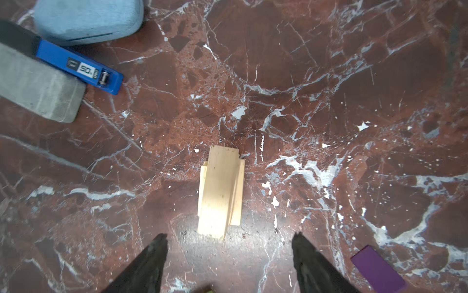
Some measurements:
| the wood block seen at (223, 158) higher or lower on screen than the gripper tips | higher |
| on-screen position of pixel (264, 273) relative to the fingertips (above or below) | below |
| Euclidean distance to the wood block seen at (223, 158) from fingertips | 6.5 cm |
